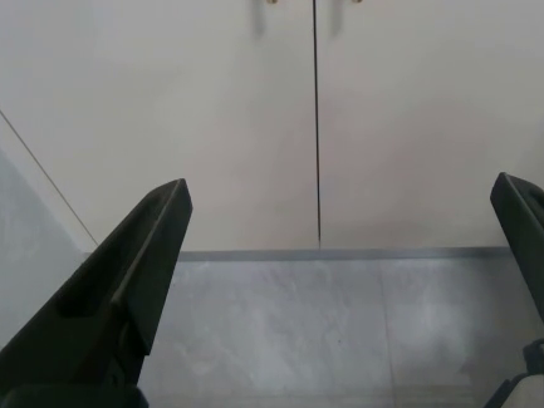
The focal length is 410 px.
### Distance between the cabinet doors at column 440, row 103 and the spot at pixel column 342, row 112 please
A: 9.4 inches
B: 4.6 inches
B

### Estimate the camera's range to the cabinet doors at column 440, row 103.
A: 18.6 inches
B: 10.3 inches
A

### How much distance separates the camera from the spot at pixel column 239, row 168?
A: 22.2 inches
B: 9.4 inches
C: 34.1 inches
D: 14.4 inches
A

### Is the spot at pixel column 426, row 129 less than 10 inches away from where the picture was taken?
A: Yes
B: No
B

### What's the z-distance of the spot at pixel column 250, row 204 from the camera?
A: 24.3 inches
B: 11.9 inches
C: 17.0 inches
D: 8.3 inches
A

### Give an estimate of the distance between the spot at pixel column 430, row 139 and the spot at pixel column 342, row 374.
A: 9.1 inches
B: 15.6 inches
B

